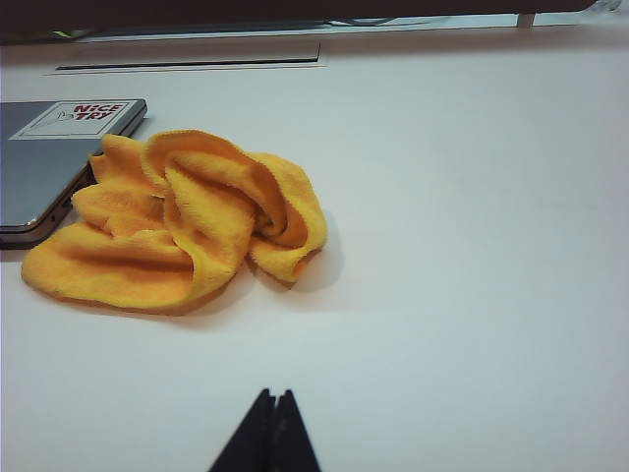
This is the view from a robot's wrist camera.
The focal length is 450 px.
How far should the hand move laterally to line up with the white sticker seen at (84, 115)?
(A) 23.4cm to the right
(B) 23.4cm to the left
B
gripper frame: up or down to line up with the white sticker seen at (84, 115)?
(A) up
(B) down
B
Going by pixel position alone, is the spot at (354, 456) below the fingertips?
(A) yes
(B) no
A
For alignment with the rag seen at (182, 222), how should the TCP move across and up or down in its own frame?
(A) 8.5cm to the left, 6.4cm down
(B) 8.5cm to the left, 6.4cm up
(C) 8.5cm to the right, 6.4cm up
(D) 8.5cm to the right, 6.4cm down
A
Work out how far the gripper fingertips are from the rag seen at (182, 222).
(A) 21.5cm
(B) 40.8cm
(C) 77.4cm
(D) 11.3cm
A
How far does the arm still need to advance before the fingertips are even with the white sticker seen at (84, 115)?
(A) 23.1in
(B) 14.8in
B
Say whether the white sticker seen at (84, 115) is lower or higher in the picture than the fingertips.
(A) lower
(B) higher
B
